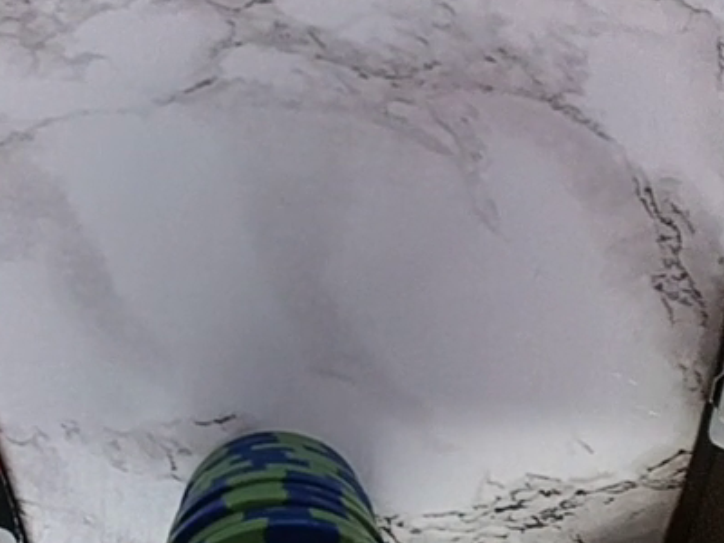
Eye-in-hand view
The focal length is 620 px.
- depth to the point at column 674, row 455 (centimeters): 14.7
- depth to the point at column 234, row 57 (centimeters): 11.8
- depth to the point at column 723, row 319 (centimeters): 14.6
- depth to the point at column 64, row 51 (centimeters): 11.1
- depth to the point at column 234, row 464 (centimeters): 10.8
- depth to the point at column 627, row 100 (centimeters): 13.5
